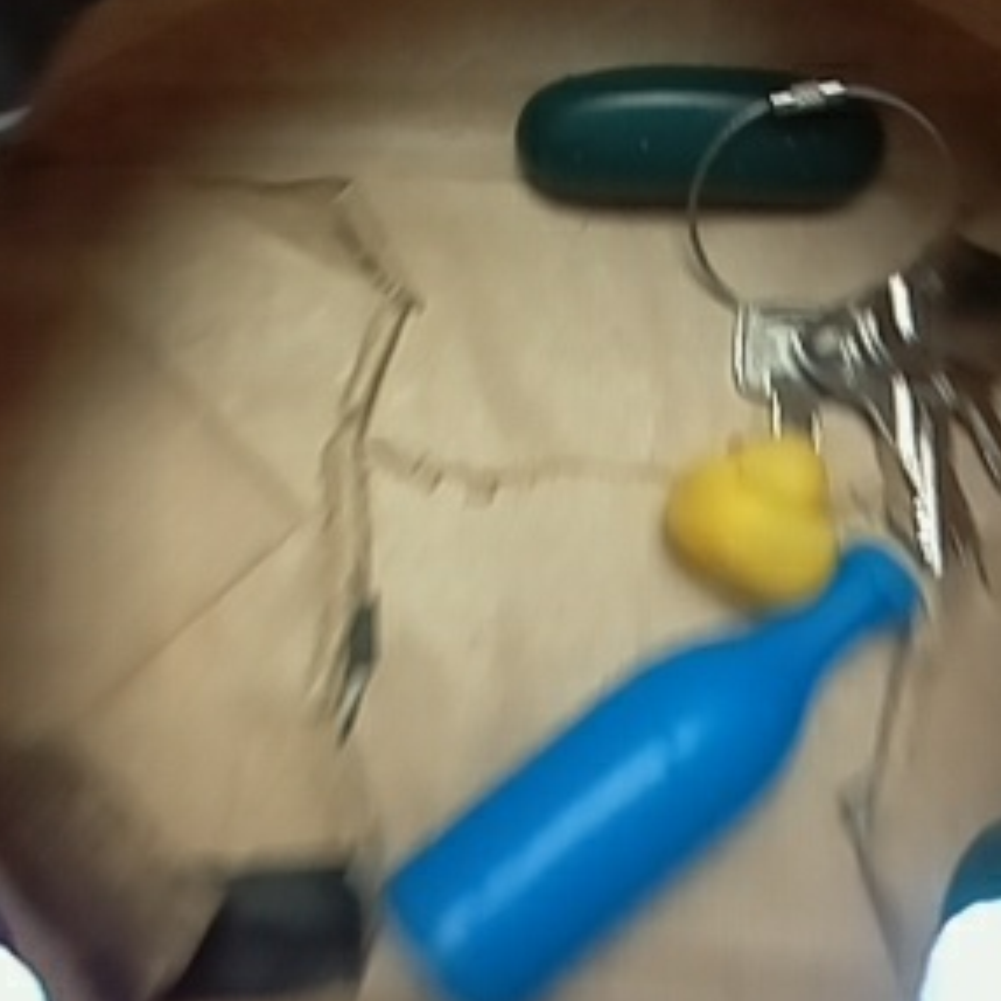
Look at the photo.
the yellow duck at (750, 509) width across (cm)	2.9
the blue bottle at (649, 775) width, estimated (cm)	3.1
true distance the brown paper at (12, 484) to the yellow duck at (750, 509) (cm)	14.9
